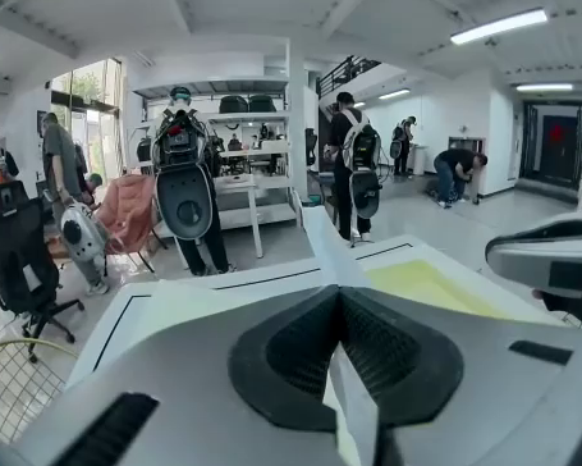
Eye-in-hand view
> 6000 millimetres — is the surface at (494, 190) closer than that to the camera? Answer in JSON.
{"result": true}
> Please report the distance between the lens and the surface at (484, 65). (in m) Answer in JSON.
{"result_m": 1.592}
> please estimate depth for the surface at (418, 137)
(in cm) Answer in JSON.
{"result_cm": 377.3}
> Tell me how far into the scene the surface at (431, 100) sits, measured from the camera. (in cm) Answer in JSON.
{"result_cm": 305.4}
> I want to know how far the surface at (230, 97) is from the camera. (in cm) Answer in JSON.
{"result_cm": 188.7}
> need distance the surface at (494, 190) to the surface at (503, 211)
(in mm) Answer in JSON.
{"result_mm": 1153}
